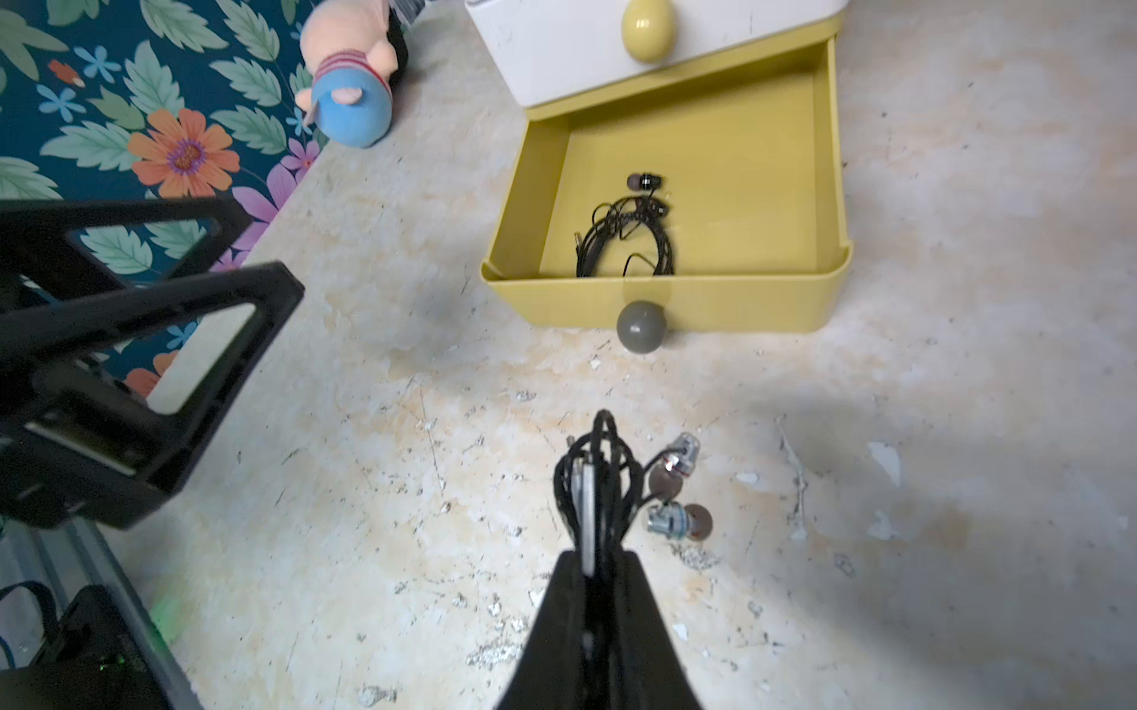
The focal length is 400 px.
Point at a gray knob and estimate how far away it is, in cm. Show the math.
Position in the image: (641, 323)
Endpoints: (616, 327), (665, 327)
Apparent span = 665 - 616 = 49 px
True span ≈ 2.7 cm
Distance from the camera = focal length · true span / apparent span = 400 · 2.7 / 49 = 22.0 cm
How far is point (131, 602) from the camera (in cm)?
31.7
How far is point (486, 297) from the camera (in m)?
0.32
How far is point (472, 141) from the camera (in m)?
0.41
